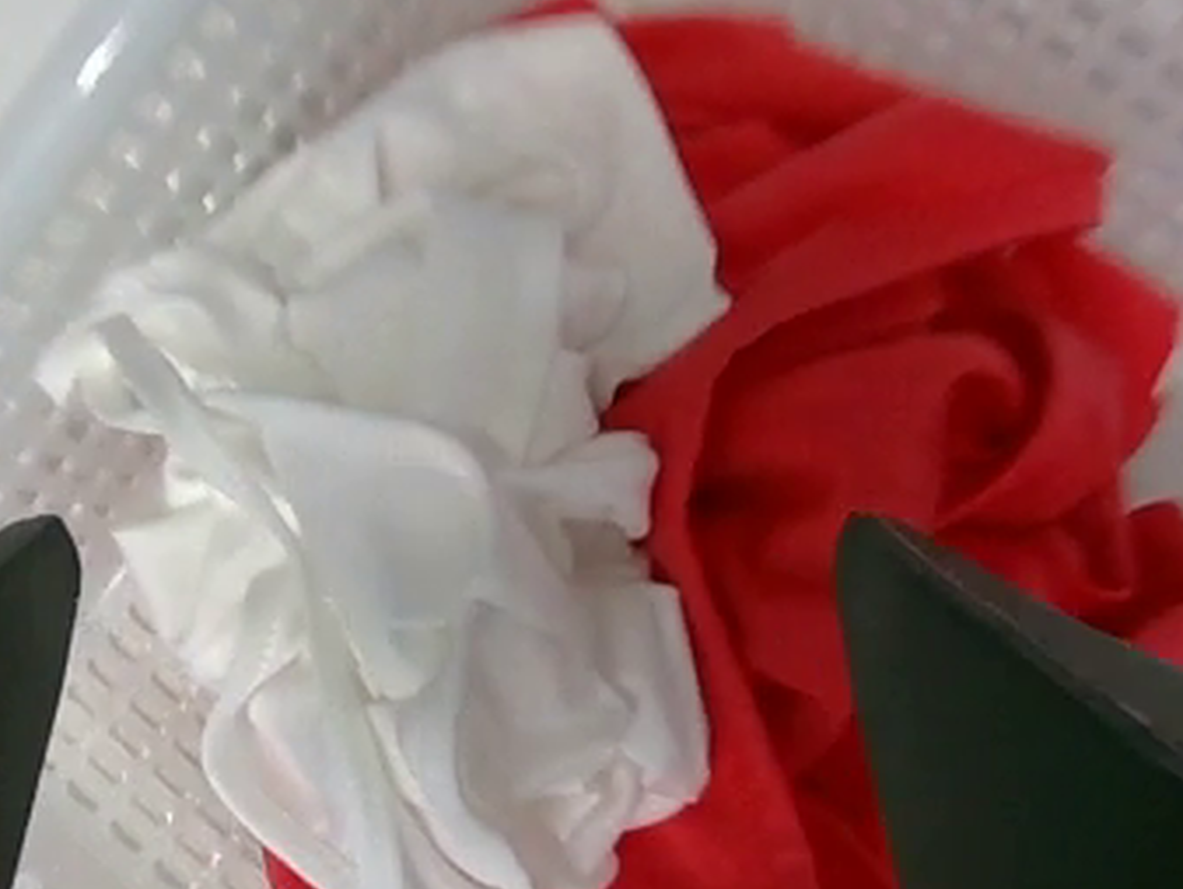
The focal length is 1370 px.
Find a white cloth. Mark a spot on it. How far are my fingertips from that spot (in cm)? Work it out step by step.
Where the fingertips would meet: at (450, 557), depth ≈ 14.9 cm
White cloth: at (393, 516), depth ≈ 21.6 cm
Forward = object depth − fingertip depth = 21.6 − 14.9 = 6.7 cm
Right of the fingertips ≈ -1.0 cm
Down from the fingertips ≈ 0.1 cm
Total distance = √(forward² + right² + down²) = √(6.7² + (-1.0)² + 0.1²) = 6.8 cm
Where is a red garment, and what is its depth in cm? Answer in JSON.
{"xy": [929, 358], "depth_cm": 24.0}
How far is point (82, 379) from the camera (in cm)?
26.8
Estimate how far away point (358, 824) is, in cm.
23.1
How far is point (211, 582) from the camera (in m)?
0.275
